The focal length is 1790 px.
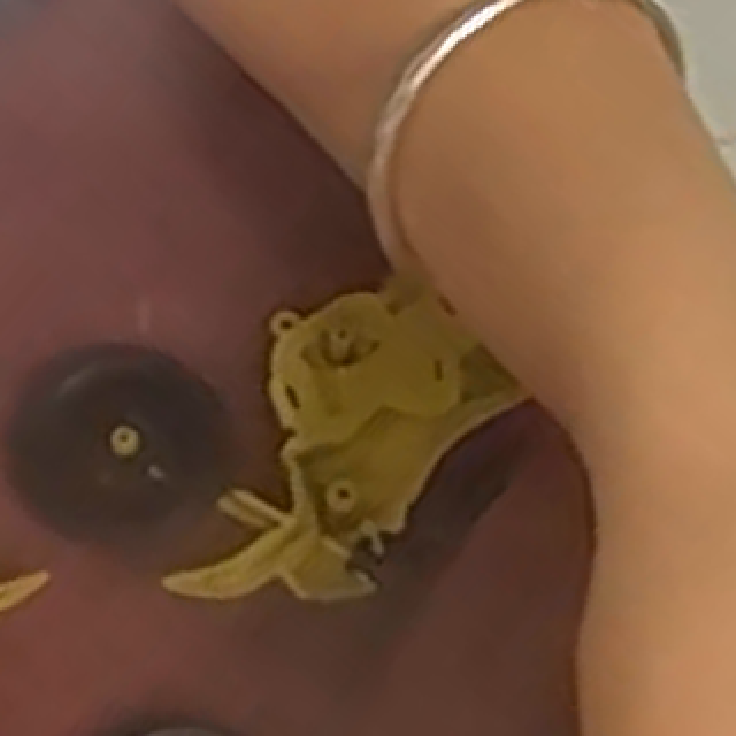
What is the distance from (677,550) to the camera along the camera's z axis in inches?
9.81

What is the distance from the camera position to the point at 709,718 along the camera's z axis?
0.784ft

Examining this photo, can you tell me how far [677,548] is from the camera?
24.9cm

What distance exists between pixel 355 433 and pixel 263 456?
0.058 ft

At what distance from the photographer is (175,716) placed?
0.319 m

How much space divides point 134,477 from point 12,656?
4.0 cm

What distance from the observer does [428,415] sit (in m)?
0.339

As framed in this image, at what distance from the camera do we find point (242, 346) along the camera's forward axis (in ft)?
1.117

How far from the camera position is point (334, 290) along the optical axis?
34.3 centimetres

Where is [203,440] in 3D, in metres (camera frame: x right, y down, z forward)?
(-0.030, 0.013, 0.332)

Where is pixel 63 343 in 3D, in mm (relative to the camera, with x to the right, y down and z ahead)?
(-58, -5, 338)

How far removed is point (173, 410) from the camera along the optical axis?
33.3 cm

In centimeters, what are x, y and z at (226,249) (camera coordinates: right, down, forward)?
(-2.7, -2.3, 34.9)

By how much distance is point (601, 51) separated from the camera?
0.959ft
